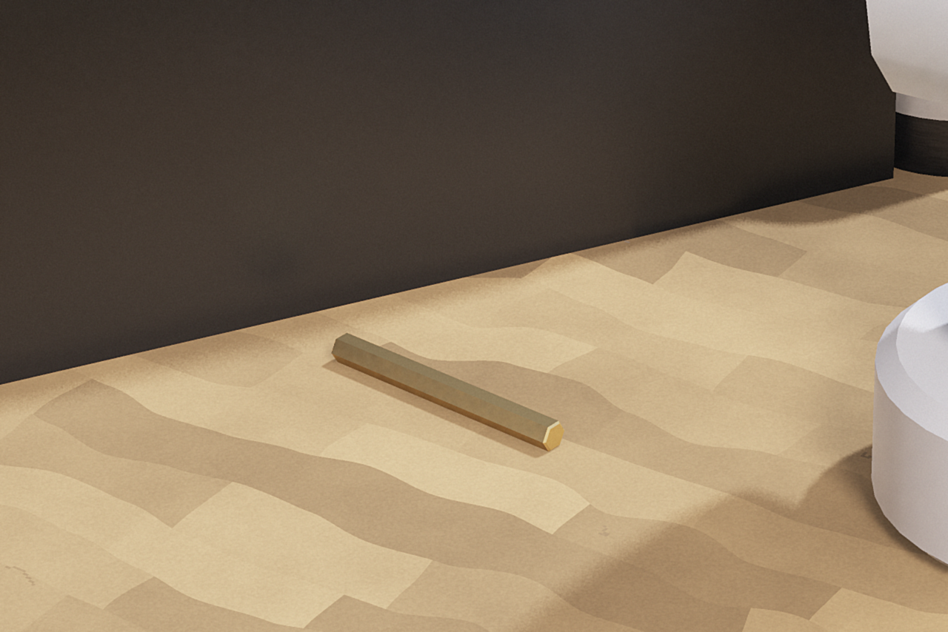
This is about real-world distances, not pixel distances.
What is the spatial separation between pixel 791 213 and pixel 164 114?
0.522 ft

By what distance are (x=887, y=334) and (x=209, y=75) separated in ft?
0.514

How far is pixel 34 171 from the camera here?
0.678 m

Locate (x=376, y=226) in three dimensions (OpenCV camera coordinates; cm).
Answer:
(-2.2, -2.0, 71.8)

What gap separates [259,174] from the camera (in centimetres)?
70.0

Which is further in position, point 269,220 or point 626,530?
point 269,220

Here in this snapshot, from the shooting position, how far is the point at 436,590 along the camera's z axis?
2.037 feet

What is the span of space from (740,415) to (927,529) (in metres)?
0.069

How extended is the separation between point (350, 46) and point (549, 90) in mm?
51

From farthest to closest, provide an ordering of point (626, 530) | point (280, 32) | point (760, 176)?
point (760, 176) > point (280, 32) > point (626, 530)

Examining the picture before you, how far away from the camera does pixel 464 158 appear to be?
2.360 ft

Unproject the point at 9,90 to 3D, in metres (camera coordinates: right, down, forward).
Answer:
(-0.097, -0.047, 0.668)

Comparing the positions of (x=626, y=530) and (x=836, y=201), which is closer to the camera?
(x=626, y=530)

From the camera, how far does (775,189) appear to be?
758 mm

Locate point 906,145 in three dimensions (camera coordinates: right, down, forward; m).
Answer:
(0.104, -0.041, 0.770)

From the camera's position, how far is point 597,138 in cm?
73.1

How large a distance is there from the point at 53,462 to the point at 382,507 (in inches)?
2.84

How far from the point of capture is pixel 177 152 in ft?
2.263

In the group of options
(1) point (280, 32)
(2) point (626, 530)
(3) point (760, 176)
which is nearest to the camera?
(2) point (626, 530)

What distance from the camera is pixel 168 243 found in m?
0.699

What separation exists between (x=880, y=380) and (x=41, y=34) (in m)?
0.188

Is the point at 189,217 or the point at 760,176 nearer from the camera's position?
the point at 189,217

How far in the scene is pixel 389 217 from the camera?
71.8 centimetres
